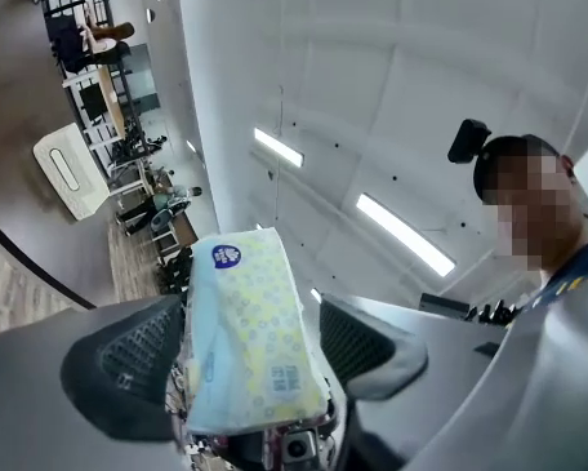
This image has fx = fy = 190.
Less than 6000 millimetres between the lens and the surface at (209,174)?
Yes.
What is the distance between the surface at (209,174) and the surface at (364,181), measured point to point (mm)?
3618 millimetres.
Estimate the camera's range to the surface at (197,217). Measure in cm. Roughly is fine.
660 centimetres.
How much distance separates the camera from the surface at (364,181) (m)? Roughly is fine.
3.04 metres.
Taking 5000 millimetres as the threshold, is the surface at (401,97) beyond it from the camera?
No.
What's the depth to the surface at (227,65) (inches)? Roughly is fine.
108 inches.
